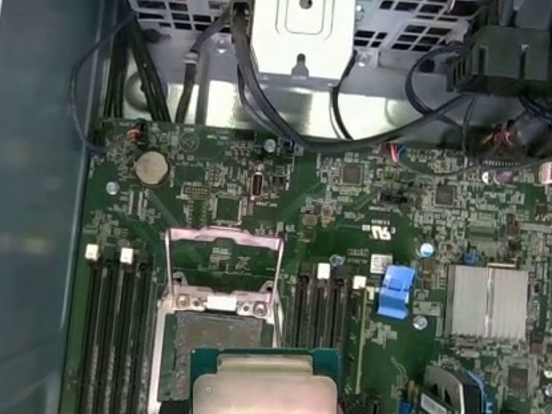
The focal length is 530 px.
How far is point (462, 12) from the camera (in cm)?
28.0
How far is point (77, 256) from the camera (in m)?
0.322
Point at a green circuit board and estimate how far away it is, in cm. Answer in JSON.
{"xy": [359, 210], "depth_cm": 32.4}
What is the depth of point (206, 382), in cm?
15.1
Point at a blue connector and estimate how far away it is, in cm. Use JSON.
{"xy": [391, 304], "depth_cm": 31.4}
